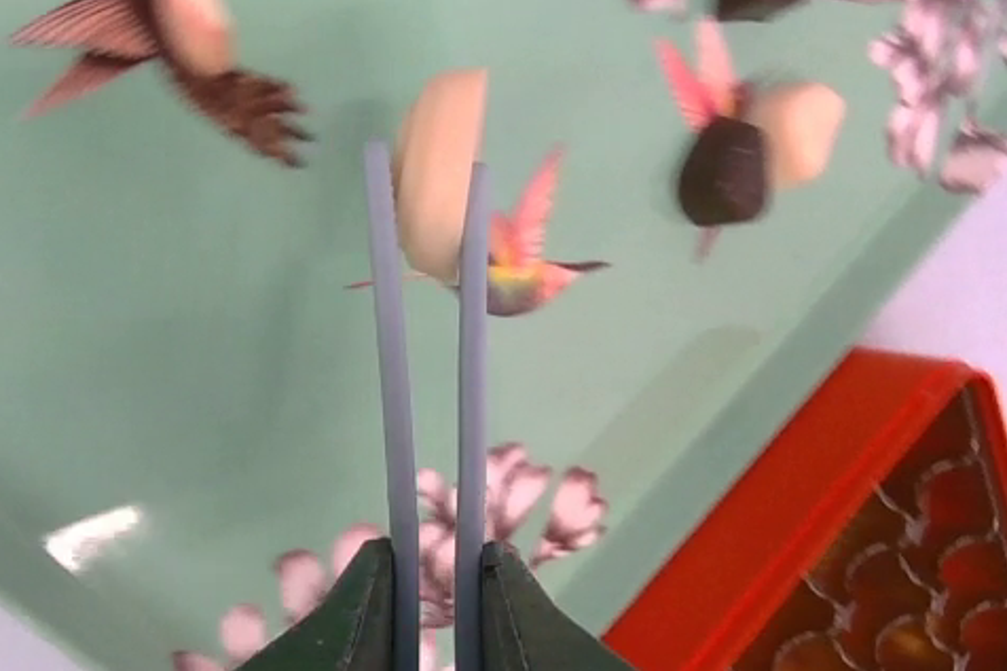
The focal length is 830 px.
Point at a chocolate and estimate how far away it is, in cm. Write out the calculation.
Location: (724, 178)
Edges: (723, 117), (723, 223)
Span in pixels = 223 - 117 = 106 px
Real span: about 3.3 cm
Distance = focal length * real span / span in pixels = 830 * 3.3 / 106 = 25.8 cm
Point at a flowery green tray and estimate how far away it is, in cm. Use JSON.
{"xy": [70, 333], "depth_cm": 18.1}
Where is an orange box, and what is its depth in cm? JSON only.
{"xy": [862, 576], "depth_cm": 30.3}
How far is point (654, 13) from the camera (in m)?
0.237
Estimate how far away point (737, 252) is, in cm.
27.8
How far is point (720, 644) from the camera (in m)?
0.243
